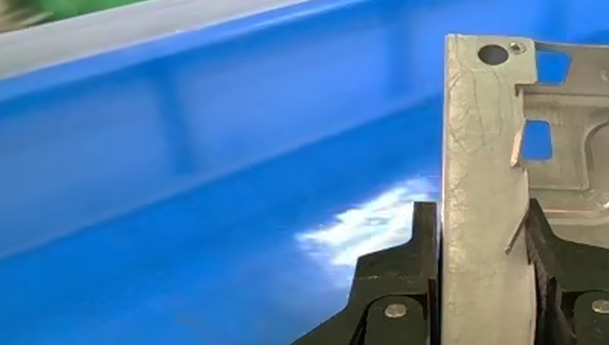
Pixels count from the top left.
How far away does the surface at 458,289 sit from the point where this was shot in mm?
Answer:
144
Could you estimate how far the surface at 333,332 is from the camera in mm?
Answer:
117
What's the range from the camera to the surface at 496,289 in mm?
Answer:
143
Report the depth value at the surface at 519,246. (in mm)
Answer:
148
